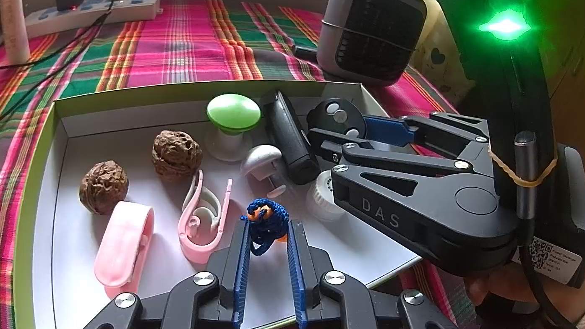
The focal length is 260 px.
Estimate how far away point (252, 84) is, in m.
0.171
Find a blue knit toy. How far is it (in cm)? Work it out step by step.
Position in the image: (269, 226)
Endpoints: (248, 205), (275, 239)
Size in the image = sqrt((275 - 248)^2 + (239 - 205)^2) = 43 px
Real size: about 2.0 cm
Depth = focal length * real size / size in the image = 260 * 2.0 / 43 = 12.1 cm
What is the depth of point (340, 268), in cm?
13.3
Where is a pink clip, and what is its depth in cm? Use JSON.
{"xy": [122, 253], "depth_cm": 9.0}
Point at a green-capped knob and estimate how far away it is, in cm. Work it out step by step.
Position in the image: (234, 112)
Endpoints: (207, 113), (260, 113)
Size in the image = 260 - 207 = 53 px
Real size: about 3.2 cm
Depth = focal length * real size / size in the image = 260 * 3.2 / 53 = 15.7 cm
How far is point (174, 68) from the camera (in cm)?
22.4
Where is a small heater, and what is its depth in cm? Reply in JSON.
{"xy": [374, 18], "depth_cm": 21.9}
